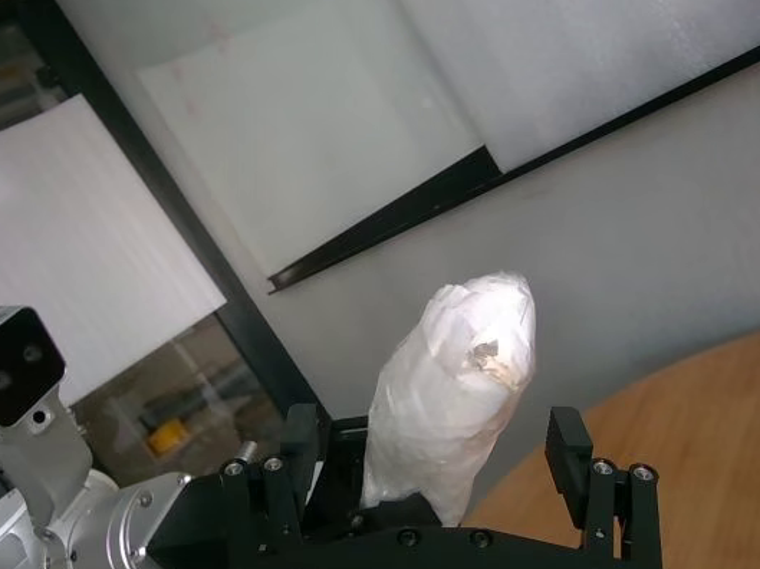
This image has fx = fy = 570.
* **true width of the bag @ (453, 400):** 4cm
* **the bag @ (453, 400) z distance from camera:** 17cm
